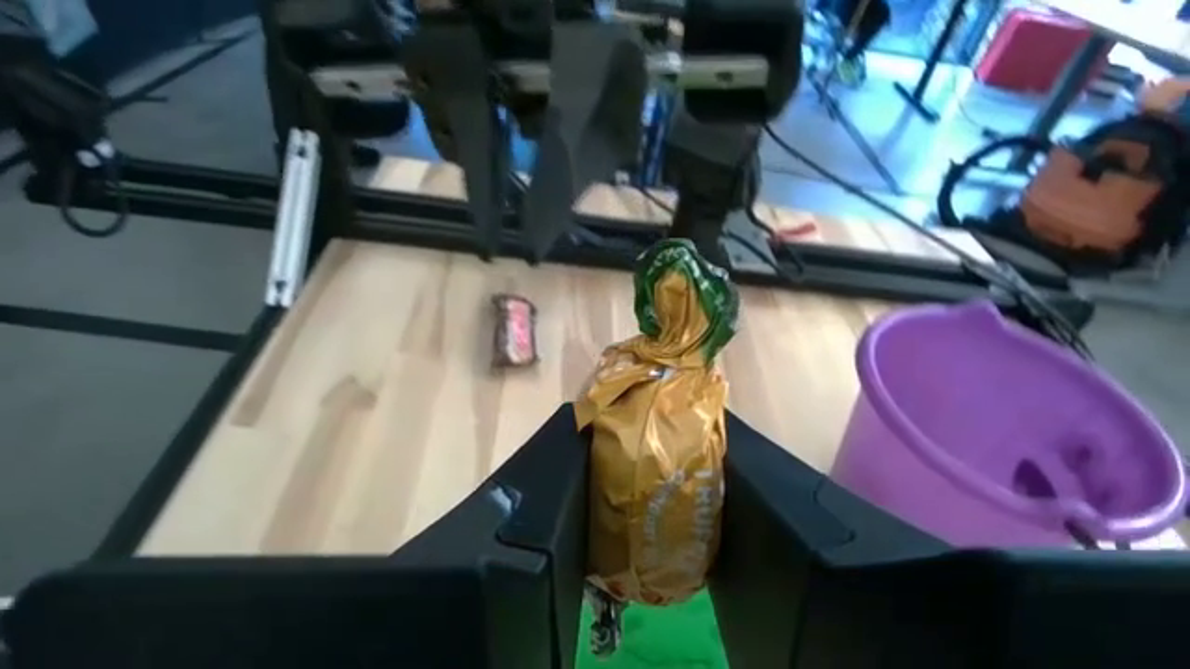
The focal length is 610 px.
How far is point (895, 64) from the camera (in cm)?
412.4
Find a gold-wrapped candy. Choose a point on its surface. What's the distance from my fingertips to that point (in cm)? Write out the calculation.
Where the fingertips would meet: at (652, 434), depth ≈ 10.9 cm
Gold-wrapped candy: at (655, 432), depth ≈ 8.2 cm
Forward = object depth − fingertip depth = 8.2 − 10.9 = -2.7 cm
Right of the fingertips ≈ -0.2 cm
Down from the fingertips ≈ -0.5 cm
Distance = √(forward² + right² + down²) = √((-2.7)² + (-0.2)² + (-0.5)²) = 2.8 cm
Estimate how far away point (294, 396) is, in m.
0.433
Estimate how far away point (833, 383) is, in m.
0.527
